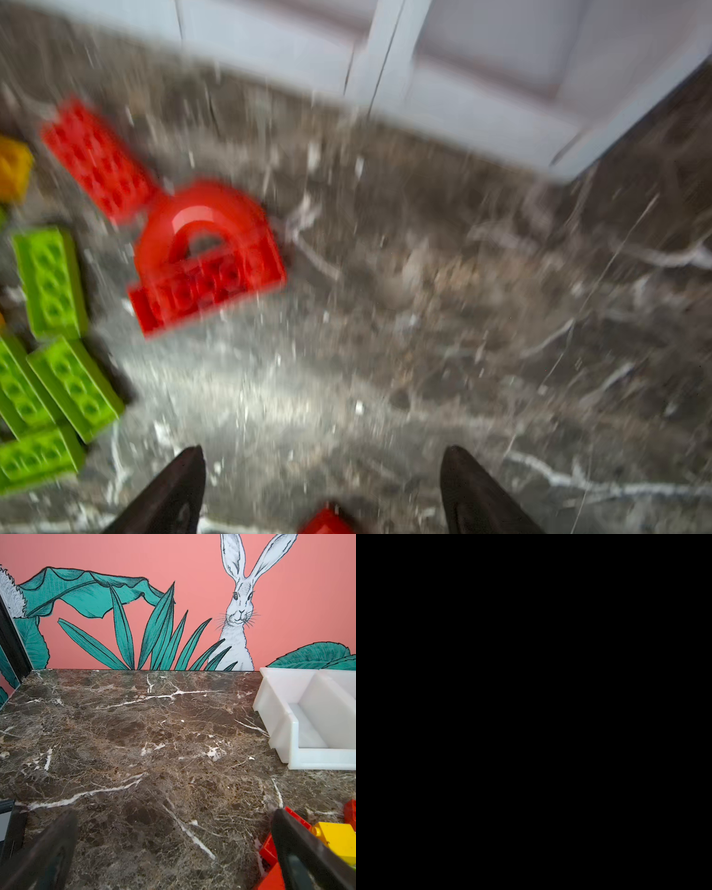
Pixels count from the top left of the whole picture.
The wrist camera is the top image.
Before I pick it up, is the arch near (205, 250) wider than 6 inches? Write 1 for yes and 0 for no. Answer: 0
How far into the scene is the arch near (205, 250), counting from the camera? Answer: I'd estimate 0.213 metres.
